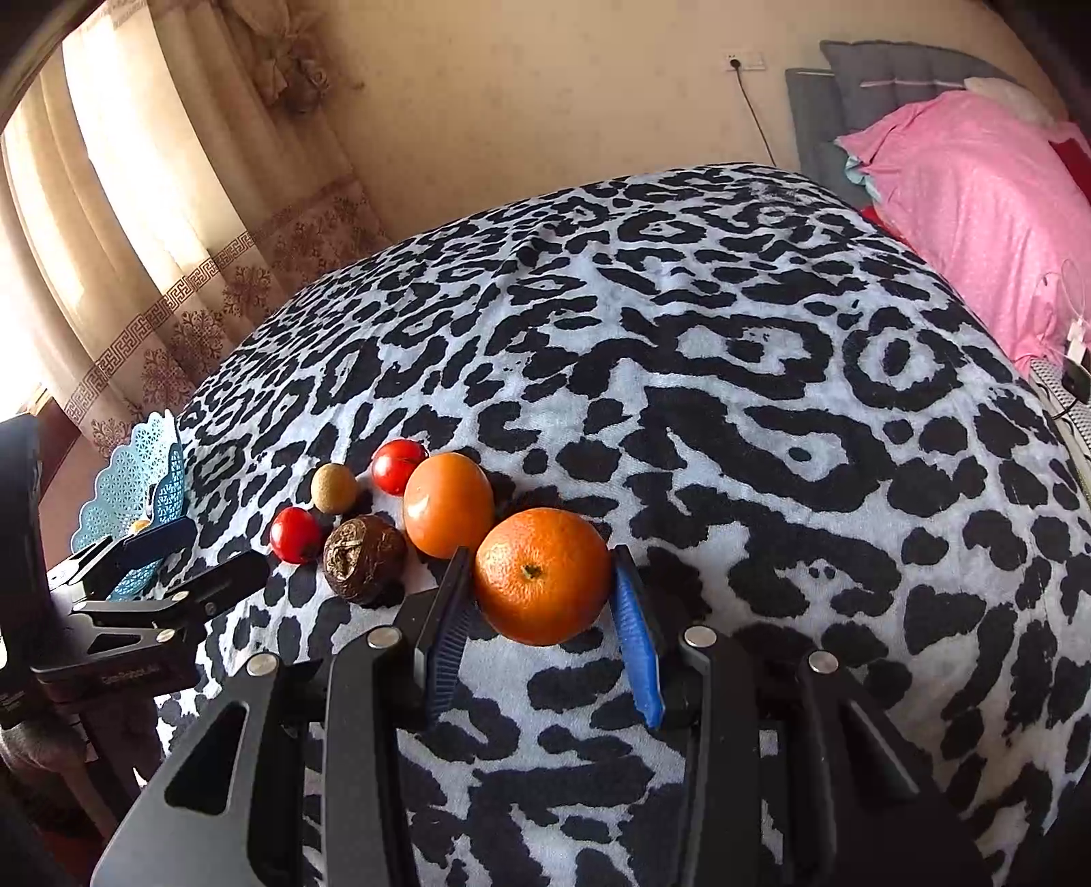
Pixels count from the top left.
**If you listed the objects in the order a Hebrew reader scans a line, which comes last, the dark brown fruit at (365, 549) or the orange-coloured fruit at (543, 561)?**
the dark brown fruit

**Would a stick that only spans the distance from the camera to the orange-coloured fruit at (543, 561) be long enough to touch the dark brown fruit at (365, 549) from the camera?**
no

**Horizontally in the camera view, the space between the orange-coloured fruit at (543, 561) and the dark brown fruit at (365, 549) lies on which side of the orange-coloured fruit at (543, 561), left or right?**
left

